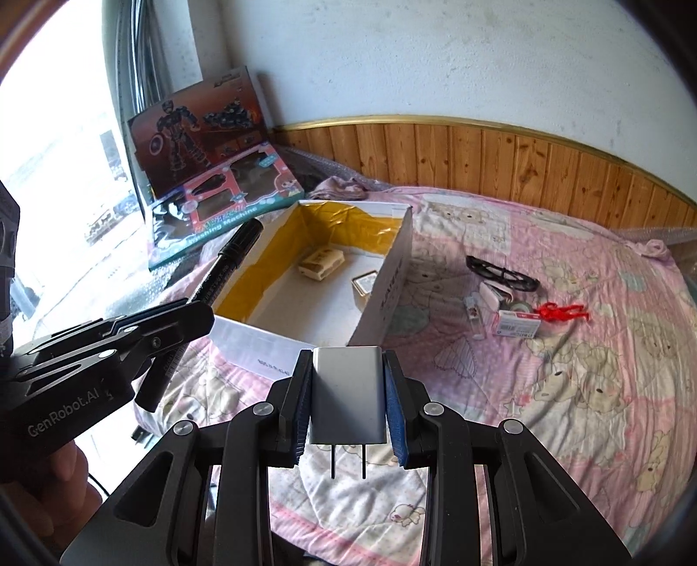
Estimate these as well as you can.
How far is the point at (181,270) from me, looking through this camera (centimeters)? About 58.5 centimeters from the camera.
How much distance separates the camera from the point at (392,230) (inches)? Roughly 18.6 inches.
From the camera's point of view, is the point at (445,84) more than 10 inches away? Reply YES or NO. YES
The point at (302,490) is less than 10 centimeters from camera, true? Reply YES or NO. NO
